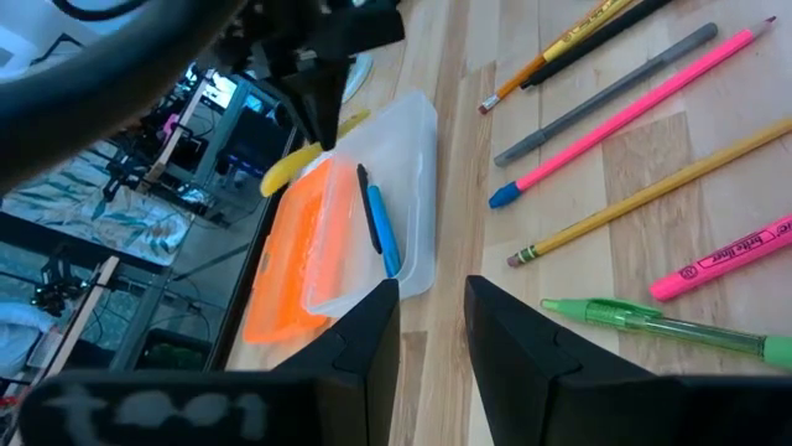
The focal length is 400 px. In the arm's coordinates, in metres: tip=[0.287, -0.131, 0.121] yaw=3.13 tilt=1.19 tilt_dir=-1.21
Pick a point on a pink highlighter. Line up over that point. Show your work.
Pink highlighter: at (771, 237)
Where the gripper would land: (619, 405)
Offset right in the image ≈ 0.084 m
Offset up in the image ≈ 0.048 m
Image right, in the arm's axes = (cos(yaw), sin(yaw)) = (cos(3.13), sin(3.13)) = (-1.000, 0.012)
Image up, in the arm's axes = (-sin(yaw), cos(yaw)) = (-0.012, -1.000)
Move = offset right × image right + offset up × image up = 0.084 × (-1.000, 0.012) + 0.048 × (-0.012, -1.000) = (-0.085, -0.047) m
Goal = tip + move = (0.287, -0.131) + (-0.085, -0.047) = (0.202, -0.178) m
Distance to move = √((-0.085)² + (-0.047)²) = 0.097 m
Lined up already (within 0.02 m)? 0.097 ≥ 0.02, so no
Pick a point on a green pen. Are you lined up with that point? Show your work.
Green pen: at (614, 314)
Where the gripper would land: (619, 405)
Offset right in the image ≈ 0.015 m
Offset up in the image ≈ 0.039 m
Image right, in the arm's axes = (cos(yaw), sin(yaw)) = (cos(3.13), sin(3.13)) = (-1.000, 0.012)
Image up, in the arm's axes = (-sin(yaw), cos(yaw)) = (-0.012, -1.000)
Move = offset right × image right + offset up × image up = 0.015 × (-1.000, 0.012) + 0.039 × (-0.012, -1.000) = (-0.015, -0.039) m
Goal = tip + move = (0.287, -0.131) + (-0.015, -0.039) = (0.272, -0.170) m
Distance to move = √((-0.015)² + (-0.039)²) = 0.042 m
Lined up (within 0.02 m)? 0.042 ≥ 0.02, so no
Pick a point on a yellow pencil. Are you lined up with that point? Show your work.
Yellow pencil: at (666, 181)
Where the gripper would land: (619, 405)
Offset right in the image ≈ 0.063 m
Offset up in the image ≈ 0.099 m
Image right, in the arm's axes = (cos(yaw), sin(yaw)) = (cos(3.13), sin(3.13)) = (-1.000, 0.012)
Image up, in the arm's axes = (-sin(yaw), cos(yaw)) = (-0.012, -1.000)
Move = offset right × image right + offset up × image up = 0.063 × (-1.000, 0.012) + 0.099 × (-0.012, -1.000) = (-0.064, -0.098) m
Goal = tip + move = (0.287, -0.131) + (-0.064, -0.098) = (0.223, -0.229) m
Distance to move = √((-0.064)² + (-0.098)²) = 0.117 m
Lined up (within 0.02 m)? 0.117 ≥ 0.02, so no
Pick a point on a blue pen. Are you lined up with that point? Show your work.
Blue pen: at (384, 227)
Where the gripper would land: (619, 405)
Offset right in the image ≈ -0.143 m
Offset up in the image ≈ 0.180 m
Image right, in the arm's axes = (cos(yaw), sin(yaw)) = (cos(3.13), sin(3.13)) = (-1.000, 0.012)
Image up, in the arm's axes = (-sin(yaw), cos(yaw)) = (-0.012, -1.000)
Move = offset right × image right + offset up × image up = -0.143 × (-1.000, 0.012) + 0.180 × (-0.012, -1.000) = (0.141, -0.182) m
Goal = tip + move = (0.287, -0.131) + (0.141, -0.182) = (0.428, -0.313) m
Distance to move = √(0.141² + (-0.182)²) = 0.230 m
Lined up (within 0.02 m)? 0.230 ≥ 0.02, so no
